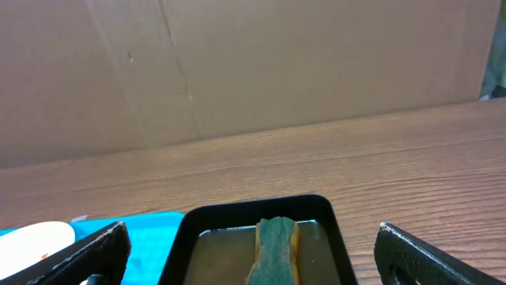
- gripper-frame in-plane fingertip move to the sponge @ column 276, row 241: 3 centimeters right, 15 centimeters down.
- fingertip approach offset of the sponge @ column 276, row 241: 14 centimeters.
